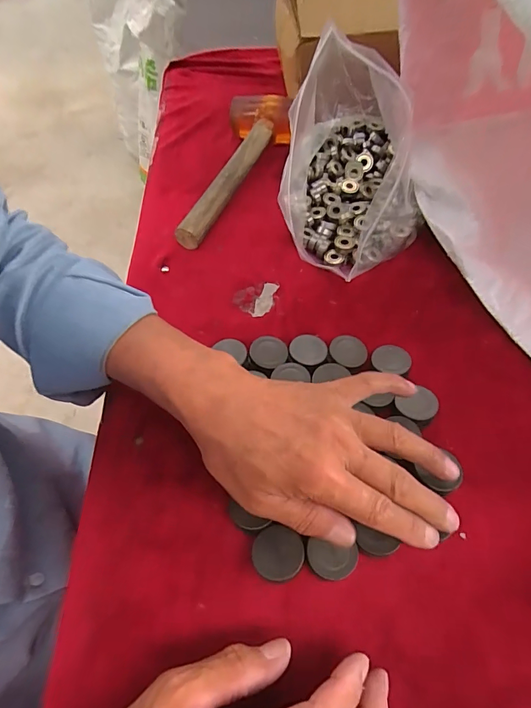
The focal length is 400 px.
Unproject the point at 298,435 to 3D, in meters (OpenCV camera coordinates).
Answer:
(0.019, 0.048, 0.235)

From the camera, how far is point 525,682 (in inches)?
8.57

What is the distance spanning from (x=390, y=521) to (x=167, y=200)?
438 millimetres

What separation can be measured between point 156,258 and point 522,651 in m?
0.446

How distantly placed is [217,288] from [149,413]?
0.502 feet

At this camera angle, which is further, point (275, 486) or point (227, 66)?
point (227, 66)

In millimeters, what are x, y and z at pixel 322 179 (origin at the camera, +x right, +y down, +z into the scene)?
(68, -207, 484)

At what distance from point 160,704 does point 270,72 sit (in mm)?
871

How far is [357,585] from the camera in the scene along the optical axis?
0.828 ft

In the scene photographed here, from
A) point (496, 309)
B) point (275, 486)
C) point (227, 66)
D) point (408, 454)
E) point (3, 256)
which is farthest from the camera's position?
point (227, 66)

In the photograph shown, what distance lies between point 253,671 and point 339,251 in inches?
14.11

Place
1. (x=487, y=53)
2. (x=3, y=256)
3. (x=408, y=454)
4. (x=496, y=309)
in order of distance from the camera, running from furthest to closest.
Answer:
1. (x=487, y=53)
2. (x=496, y=309)
3. (x=3, y=256)
4. (x=408, y=454)

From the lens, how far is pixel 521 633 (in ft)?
0.762

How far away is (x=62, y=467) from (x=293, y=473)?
316 millimetres

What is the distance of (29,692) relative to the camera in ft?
1.110

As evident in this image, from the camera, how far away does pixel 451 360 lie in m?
0.337

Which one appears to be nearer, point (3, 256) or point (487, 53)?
point (3, 256)

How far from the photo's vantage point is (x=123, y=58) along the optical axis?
1619mm

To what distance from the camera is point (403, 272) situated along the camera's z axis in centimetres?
41.6

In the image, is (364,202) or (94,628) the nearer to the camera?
(94,628)

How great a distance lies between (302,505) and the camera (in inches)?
9.40

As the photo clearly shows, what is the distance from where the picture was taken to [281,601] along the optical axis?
252mm

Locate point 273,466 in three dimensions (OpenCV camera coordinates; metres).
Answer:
(0.005, 0.065, 0.229)
